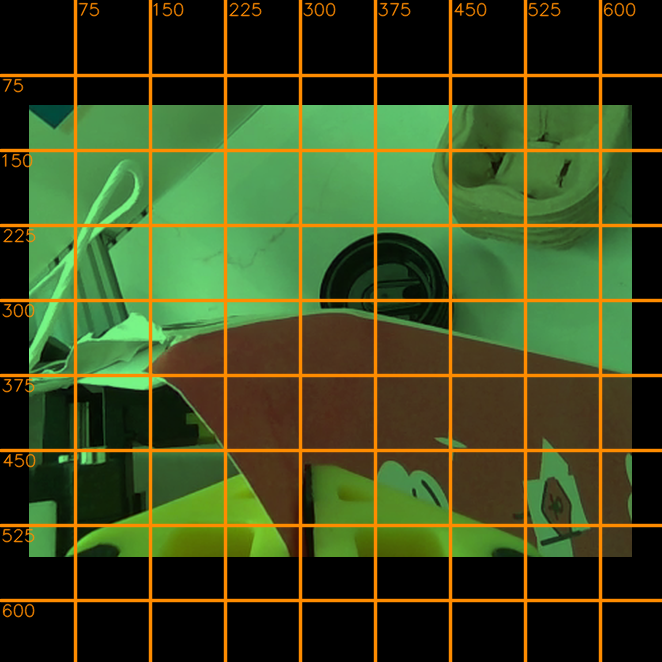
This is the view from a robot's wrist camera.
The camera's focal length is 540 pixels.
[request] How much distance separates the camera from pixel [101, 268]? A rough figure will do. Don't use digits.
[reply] Six hundred seventy-seven millimetres
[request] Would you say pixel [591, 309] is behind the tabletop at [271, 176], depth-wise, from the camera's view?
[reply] No
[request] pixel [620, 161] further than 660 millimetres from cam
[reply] No
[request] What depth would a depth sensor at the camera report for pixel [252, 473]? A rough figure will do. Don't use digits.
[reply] Seventy-eight millimetres
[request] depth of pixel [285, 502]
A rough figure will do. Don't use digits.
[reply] Seventy-six millimetres
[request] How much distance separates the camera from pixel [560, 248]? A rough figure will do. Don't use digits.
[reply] Three hundred ninety-one millimetres
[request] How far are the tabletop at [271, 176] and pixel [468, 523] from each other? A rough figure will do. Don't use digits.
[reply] Five hundred fifty-five millimetres
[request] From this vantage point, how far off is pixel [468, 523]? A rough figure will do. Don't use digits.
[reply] Seventy-two millimetres
